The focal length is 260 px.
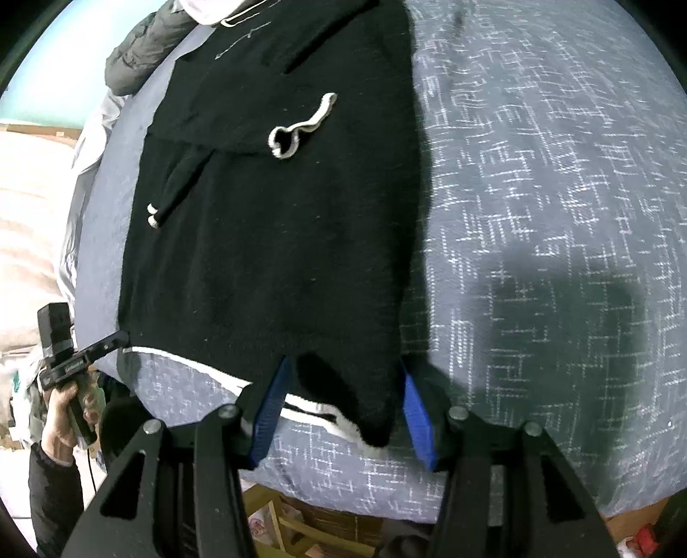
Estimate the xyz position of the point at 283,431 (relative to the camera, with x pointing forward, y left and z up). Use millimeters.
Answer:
(152, 38, -87)

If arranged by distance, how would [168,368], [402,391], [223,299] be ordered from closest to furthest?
1. [402,391]
2. [223,299]
3. [168,368]

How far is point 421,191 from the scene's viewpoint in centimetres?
11.9

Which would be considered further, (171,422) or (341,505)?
(171,422)

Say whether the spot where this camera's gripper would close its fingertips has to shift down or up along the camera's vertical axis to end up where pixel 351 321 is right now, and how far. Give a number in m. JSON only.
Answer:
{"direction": "up", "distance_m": 0.024}

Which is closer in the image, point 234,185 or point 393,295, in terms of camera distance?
point 393,295

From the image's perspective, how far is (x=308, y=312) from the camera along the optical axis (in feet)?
0.467

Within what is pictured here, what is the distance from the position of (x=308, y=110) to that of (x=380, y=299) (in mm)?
141

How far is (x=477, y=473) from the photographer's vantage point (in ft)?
0.163

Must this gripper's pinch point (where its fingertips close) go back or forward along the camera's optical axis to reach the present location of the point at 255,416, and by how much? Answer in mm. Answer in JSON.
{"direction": "back", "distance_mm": 53}

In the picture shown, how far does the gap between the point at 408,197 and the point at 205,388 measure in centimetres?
20.8

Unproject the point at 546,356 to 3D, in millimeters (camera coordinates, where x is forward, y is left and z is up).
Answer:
(84, -85, -25)

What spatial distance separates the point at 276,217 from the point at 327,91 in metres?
0.100

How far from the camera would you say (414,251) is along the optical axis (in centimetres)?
11.9

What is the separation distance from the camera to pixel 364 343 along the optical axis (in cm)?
12.2

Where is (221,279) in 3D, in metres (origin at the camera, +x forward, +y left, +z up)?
(0.183, 0.091, 0.012)

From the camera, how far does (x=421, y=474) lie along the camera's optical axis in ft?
0.352

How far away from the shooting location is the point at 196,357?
19.5 centimetres

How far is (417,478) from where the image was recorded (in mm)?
108

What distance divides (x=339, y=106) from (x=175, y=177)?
21.1 centimetres

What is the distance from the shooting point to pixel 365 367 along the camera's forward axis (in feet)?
0.397

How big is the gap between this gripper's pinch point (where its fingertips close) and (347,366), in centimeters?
0.3

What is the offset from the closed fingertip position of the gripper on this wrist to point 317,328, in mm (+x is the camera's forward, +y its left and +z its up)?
(10, 14, 19)

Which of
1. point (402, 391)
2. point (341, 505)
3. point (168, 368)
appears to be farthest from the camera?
point (168, 368)

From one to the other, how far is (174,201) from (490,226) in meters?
0.290

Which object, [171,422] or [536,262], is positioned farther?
[171,422]

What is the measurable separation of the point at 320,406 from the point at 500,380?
0.092m
